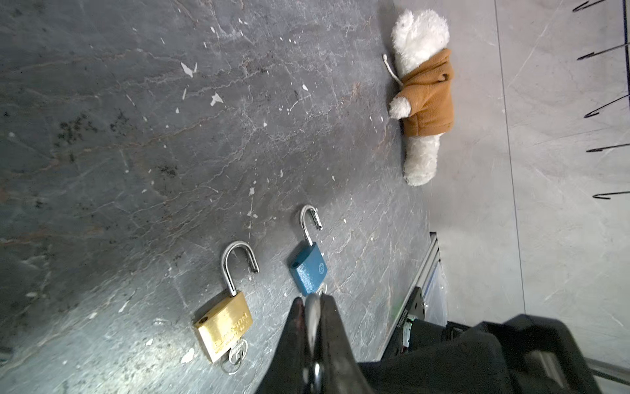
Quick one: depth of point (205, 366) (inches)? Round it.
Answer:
Depth: 6 in.
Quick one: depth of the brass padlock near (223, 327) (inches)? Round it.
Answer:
Depth: 6 in.
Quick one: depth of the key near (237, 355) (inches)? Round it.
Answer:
Depth: 7 in.
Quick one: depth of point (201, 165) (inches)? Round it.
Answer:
Depth: 6 in.
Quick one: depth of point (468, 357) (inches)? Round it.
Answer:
Depth: 3 in.
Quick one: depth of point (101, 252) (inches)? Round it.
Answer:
Depth: 5 in.
